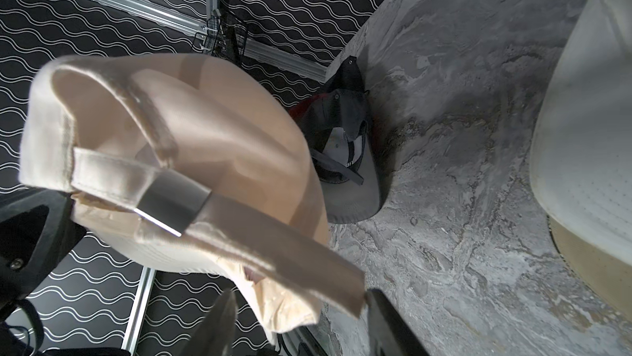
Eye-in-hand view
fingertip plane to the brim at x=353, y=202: 33.7 centimeters
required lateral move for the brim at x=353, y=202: right
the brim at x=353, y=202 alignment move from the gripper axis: right by 8.8 centimeters; down by 20.4 centimeters
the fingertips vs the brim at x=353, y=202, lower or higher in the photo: lower
